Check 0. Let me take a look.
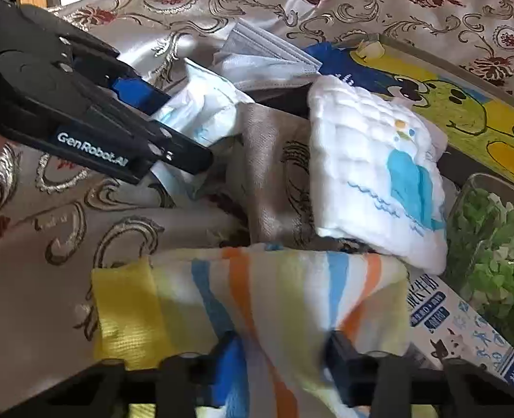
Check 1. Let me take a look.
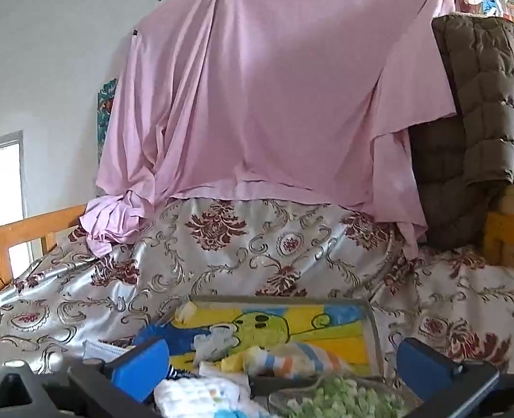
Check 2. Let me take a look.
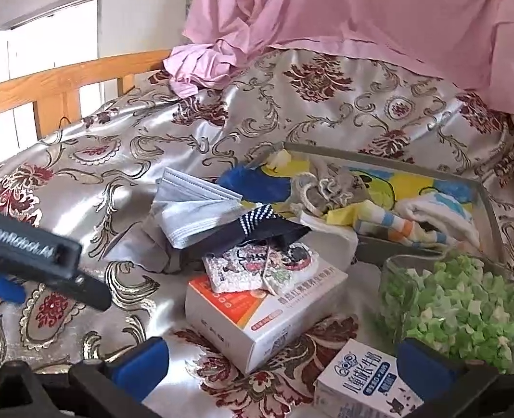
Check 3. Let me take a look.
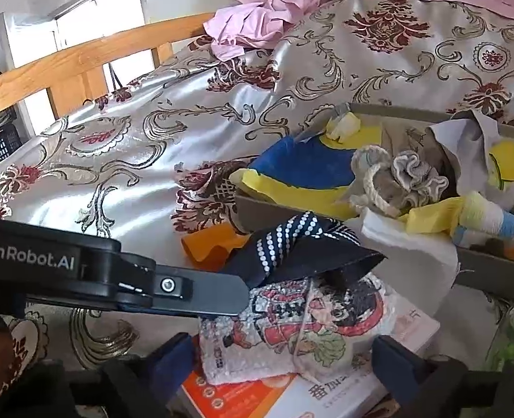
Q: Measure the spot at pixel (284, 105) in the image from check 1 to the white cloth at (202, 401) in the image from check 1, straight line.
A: about 1.064 meters
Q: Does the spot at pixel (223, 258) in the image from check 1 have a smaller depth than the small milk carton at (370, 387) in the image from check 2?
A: no
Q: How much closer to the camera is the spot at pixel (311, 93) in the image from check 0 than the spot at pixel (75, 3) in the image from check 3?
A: 1.362 meters
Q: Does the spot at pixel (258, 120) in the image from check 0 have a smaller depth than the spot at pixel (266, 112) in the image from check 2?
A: yes
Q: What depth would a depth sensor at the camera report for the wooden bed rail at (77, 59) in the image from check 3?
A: about 0.541 meters
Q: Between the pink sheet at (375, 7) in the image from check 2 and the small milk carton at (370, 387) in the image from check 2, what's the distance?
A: about 1.080 meters
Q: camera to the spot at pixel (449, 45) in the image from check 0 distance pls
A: about 0.497 meters
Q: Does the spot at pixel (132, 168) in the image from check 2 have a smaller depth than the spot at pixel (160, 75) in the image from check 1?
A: yes
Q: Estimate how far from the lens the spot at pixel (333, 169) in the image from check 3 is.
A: about 0.376 meters
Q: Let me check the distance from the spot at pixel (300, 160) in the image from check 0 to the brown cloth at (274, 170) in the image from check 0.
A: about 0.017 meters
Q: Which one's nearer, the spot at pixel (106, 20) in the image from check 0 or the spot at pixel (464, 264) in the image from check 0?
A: the spot at pixel (464, 264) in the image from check 0
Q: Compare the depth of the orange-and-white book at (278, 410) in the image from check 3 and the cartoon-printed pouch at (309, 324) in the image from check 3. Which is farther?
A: the cartoon-printed pouch
